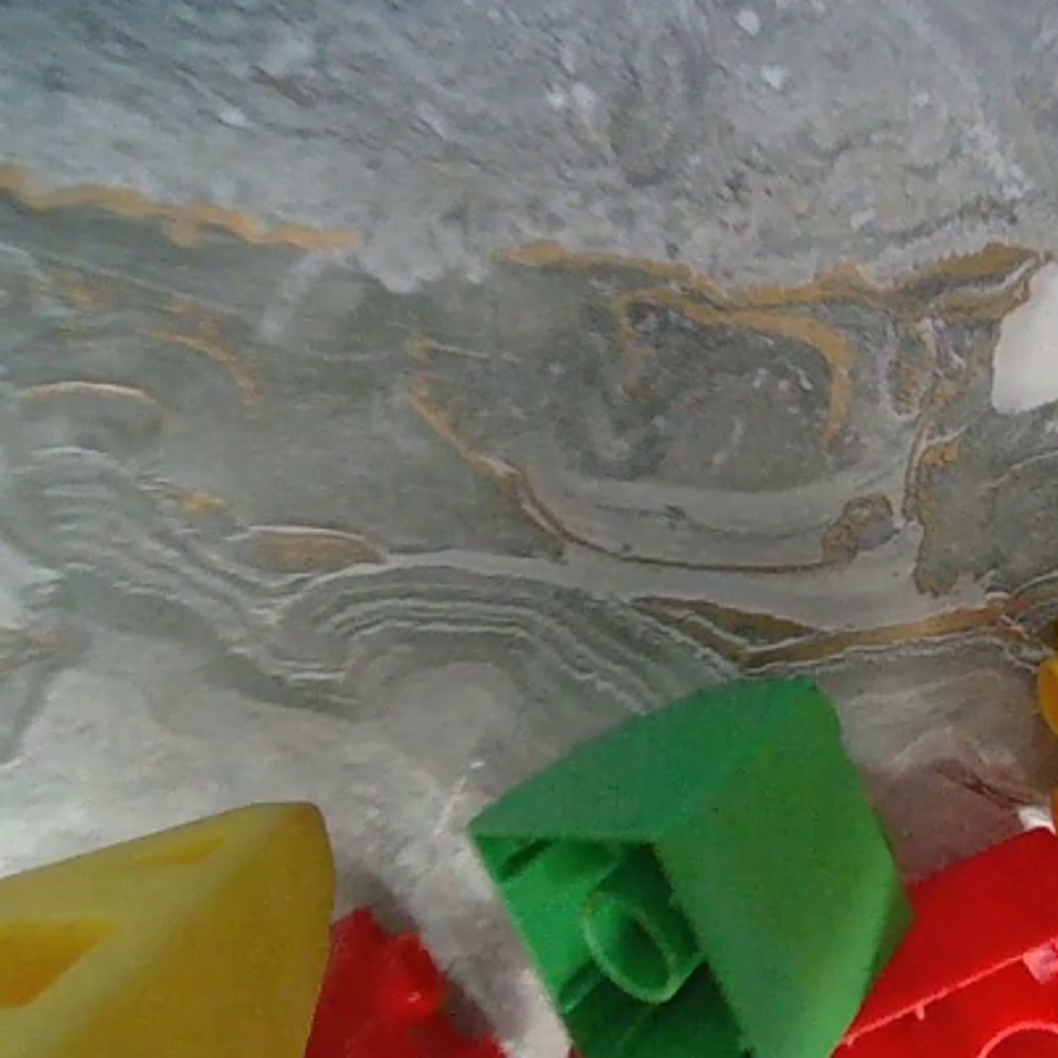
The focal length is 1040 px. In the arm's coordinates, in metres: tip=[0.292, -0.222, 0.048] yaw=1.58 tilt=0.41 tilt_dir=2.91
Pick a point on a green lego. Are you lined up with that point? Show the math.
Green lego: pixel (698, 877)
Spot straight below the gripper: (694, 844)
Error right in the image ≈ 0.000 m
Error up in the image ≈ -0.003 m
Image right, in the arm's axes = (cos(yaw), sin(yaw)) = (cos(1.58), sin(1.58)) = (-0.009, 1.000)
Image up, in the arm's axes = (-sin(yaw), cos(yaw)) = (-1.000, -0.009)
Move = error right × image right + error up × image up = 0.000 × (-0.009, 1.000) + (-0.003) × (-1.000, -0.009) = (0.003, 0.000) m
New position = tip + move = (0.292, -0.222) + (0.003, 0.000) = (0.295, -0.222) m
Distance to move = √(0.003² + 0.000²) = 0.003 m
Lined up (within 0.02 m)? 0.003 < 0.02, so yes
